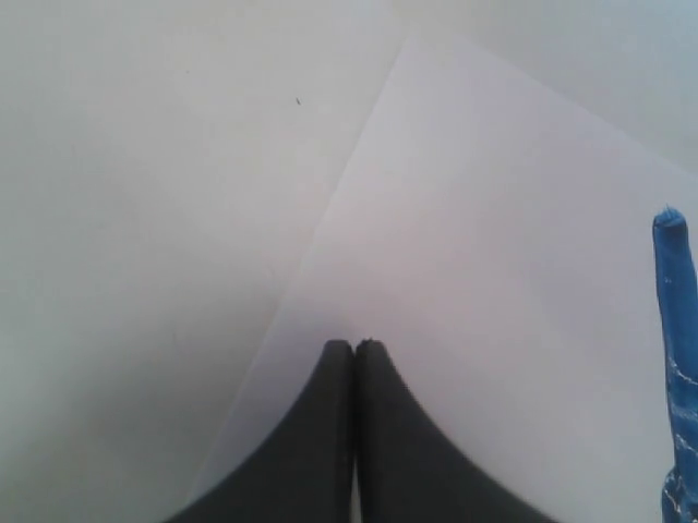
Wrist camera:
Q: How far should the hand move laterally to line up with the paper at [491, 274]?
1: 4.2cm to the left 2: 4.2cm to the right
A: 2
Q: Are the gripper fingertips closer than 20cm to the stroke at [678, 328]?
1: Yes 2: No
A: 1
